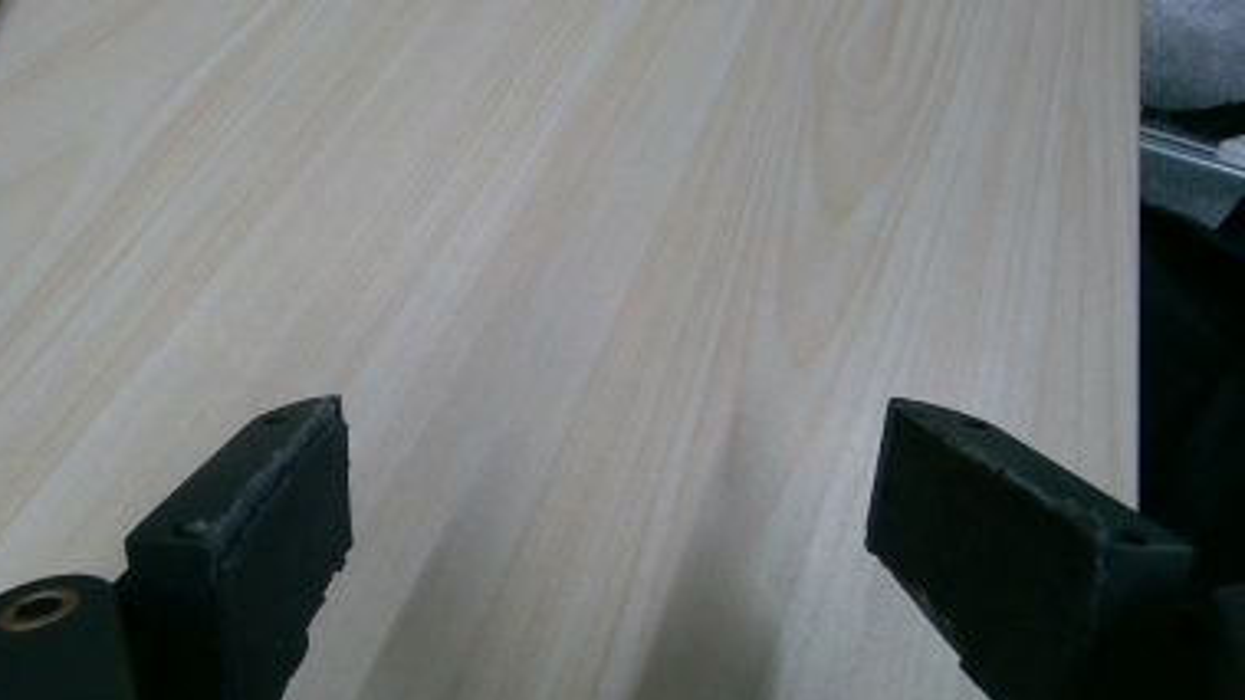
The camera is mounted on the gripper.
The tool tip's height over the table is 2.3 cm.
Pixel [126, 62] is 0.0 cm above the table.
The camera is 12.5 cm above the table.
